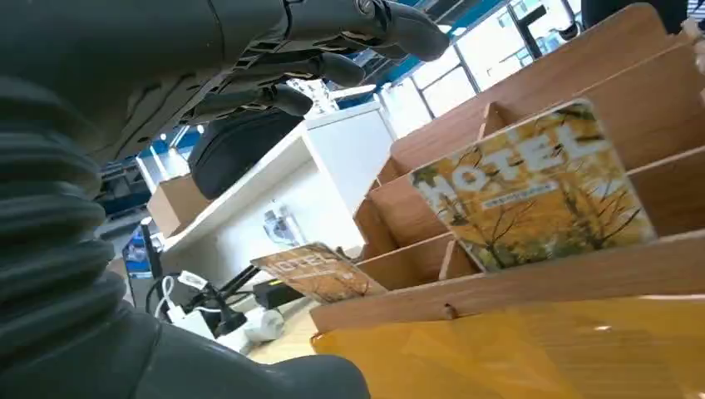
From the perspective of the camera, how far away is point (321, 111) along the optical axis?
622 millimetres

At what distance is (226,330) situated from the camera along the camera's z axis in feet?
1.530
